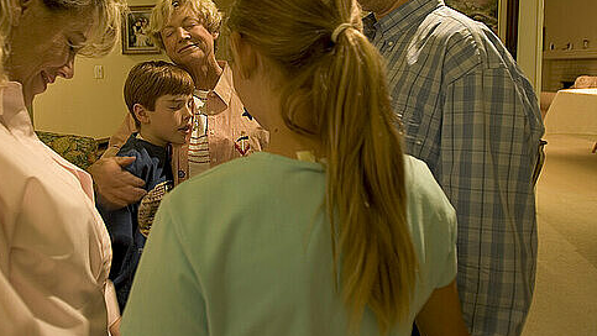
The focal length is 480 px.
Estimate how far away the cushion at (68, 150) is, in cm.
121.7
